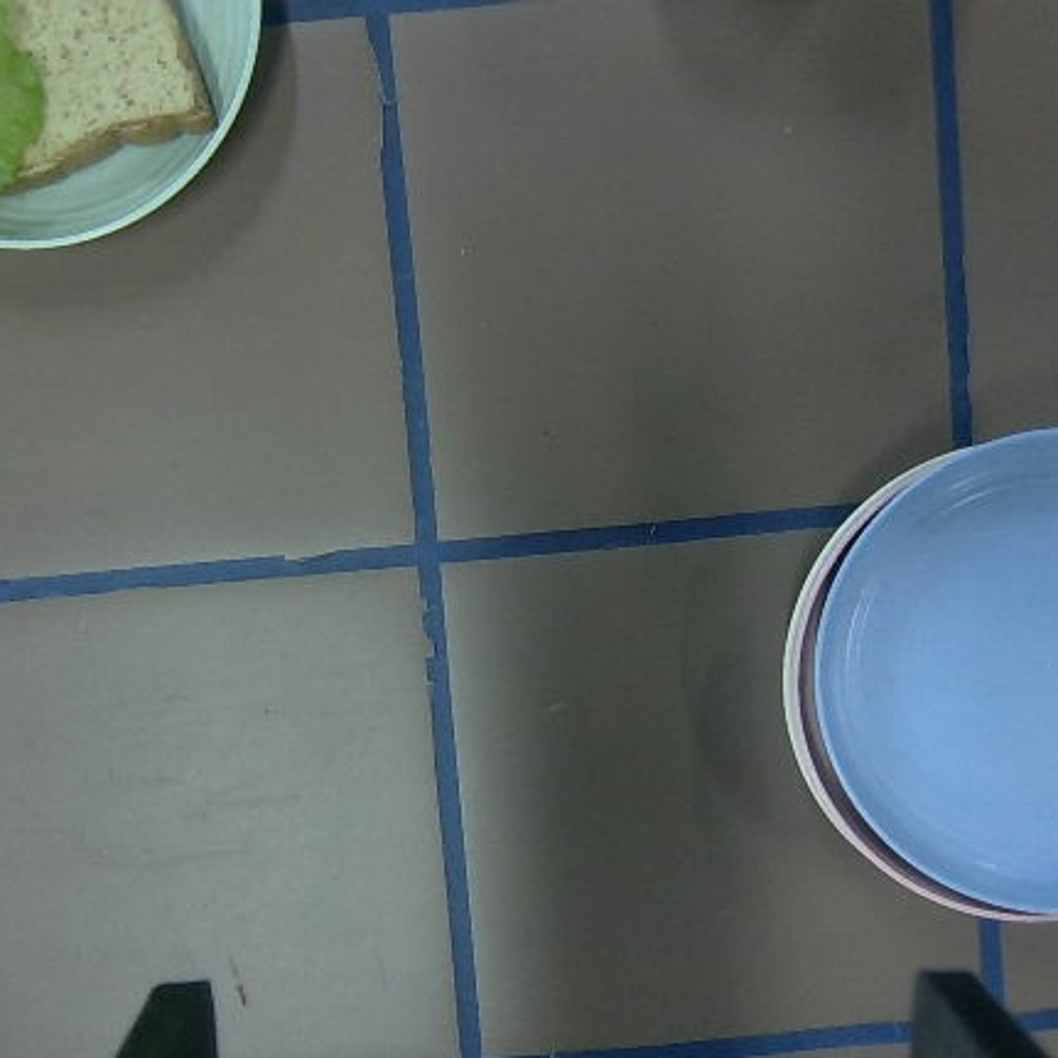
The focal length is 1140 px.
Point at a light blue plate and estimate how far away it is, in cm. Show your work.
Pixel: (1032, 644)
Edge pixels: (1030, 433), (1030, 909)
Size in pixels = 909 − 433 = 476 px
True size ≈ 20.8 cm
Distance from the camera = focal length × true size ÷ size in pixels = 1140 × 20.8 ÷ 476 = 49.8 cm
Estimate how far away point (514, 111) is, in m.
0.50
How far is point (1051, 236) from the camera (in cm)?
50.0
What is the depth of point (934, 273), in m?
0.50
